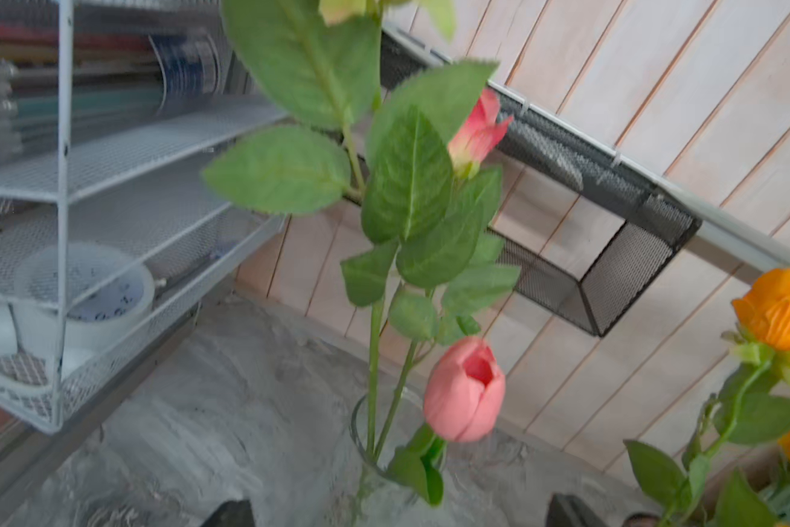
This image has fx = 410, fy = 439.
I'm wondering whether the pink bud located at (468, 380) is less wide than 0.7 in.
no
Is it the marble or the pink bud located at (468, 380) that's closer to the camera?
It's the pink bud.
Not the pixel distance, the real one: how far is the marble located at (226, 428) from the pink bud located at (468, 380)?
Somewhere around 14.6 in.
